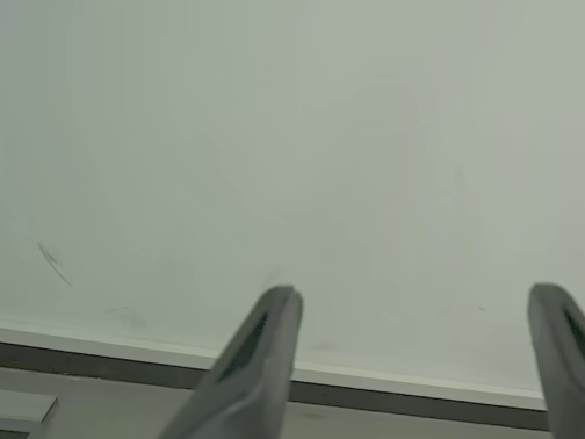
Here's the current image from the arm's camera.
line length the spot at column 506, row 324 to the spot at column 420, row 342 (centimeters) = 12
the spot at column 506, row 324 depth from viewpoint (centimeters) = 70
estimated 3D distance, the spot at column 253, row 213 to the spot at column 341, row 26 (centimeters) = 23
